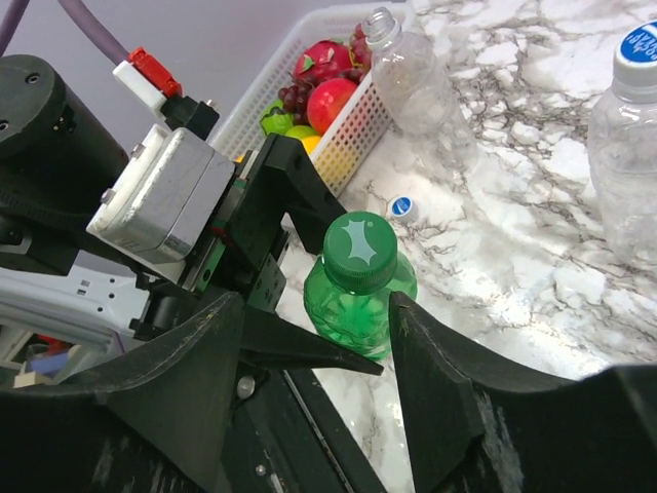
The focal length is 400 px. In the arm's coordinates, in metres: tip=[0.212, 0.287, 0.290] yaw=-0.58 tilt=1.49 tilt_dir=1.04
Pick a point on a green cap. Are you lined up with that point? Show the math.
Green cap: at (359, 250)
Going straight down, the gripper lands at: (505, 425)
Gap right in the picture ≈ 0.017 m (measured parallel to the ground, though from here the point appears left of the landing spot)
Gap up in the picture ≈ 0.020 m
Picture right, in the arm's axes = (cos(yaw), sin(yaw)) = (cos(-0.58), sin(-0.58)) = (0.836, -0.548)
Picture up, in the arm's axes = (-sin(yaw), cos(yaw)) = (0.548, 0.836)
Move = gap right · picture right + gap up · picture up = 0.017 · (0.836, -0.548) + 0.020 · (0.548, 0.836) = (0.025, 0.007) m
Target = tip + move = (0.212, 0.287) + (0.025, 0.007) = (0.237, 0.294) m
Length of the move = √(0.025² + 0.007²) = 0.026 m
Lined up (within 0.02 m)? 0.026 ≥ 0.02, so no
